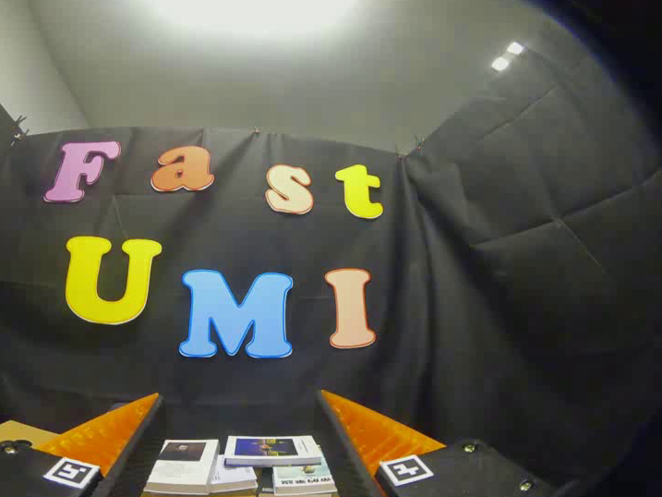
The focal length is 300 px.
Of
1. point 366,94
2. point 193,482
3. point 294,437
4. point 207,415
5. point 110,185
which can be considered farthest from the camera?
point 366,94

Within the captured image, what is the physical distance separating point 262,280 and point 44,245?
2.582 ft

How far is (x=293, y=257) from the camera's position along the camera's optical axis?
101.7cm

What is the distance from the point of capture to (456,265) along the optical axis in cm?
97.4

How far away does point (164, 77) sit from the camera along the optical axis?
74.56 inches

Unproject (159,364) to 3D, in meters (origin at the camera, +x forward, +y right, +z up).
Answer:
(0.732, -0.495, -0.398)

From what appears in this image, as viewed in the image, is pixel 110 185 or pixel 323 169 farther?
pixel 323 169

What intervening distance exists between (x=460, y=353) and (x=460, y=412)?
0.210 meters

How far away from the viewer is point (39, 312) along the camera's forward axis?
23.78 inches

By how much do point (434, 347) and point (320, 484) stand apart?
62.3cm

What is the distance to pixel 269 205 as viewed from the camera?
3.463ft

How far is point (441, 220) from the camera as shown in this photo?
3.488ft

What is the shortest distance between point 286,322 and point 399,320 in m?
0.406

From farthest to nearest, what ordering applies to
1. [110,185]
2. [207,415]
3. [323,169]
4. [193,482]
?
[323,169] → [110,185] → [207,415] → [193,482]

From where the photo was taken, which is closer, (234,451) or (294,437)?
(234,451)

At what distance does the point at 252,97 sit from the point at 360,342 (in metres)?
2.339

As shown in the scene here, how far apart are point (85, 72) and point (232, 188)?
234.4 centimetres

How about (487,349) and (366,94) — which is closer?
(487,349)

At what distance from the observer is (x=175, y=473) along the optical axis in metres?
0.373

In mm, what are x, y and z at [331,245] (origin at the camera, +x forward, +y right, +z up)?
(1086, 5, 14)

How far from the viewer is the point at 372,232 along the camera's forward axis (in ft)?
3.809

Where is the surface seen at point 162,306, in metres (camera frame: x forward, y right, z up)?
(0.799, -0.507, -0.199)

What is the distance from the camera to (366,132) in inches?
105.49
